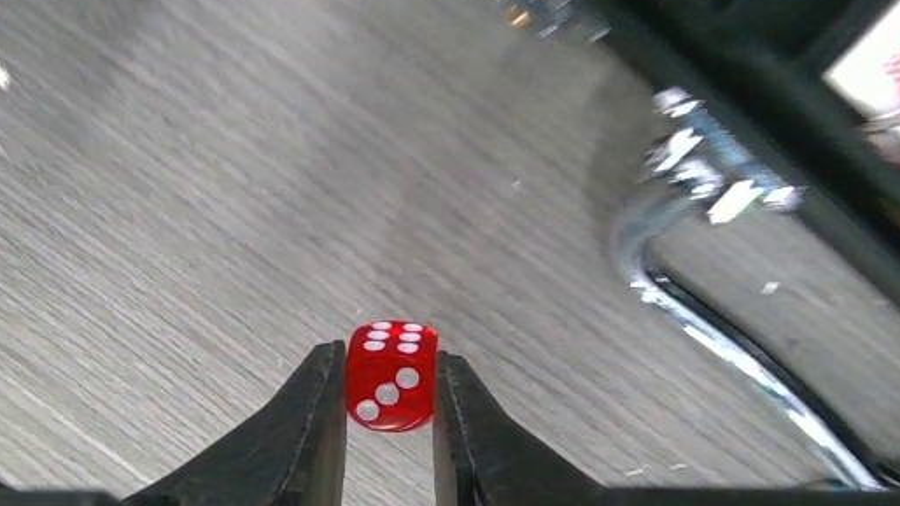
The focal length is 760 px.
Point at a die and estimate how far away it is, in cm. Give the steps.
Pixel: (391, 344)
Edges: (392, 321), (392, 431)
Size in the image = 431 − 321 = 110 px
True size ≈ 2.1 cm
Distance from the camera = focal length × true size ÷ size in the image = 760 × 2.1 ÷ 110 = 14.5 cm
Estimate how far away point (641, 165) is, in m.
0.174
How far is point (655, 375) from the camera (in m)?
0.186
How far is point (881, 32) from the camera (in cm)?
13.9
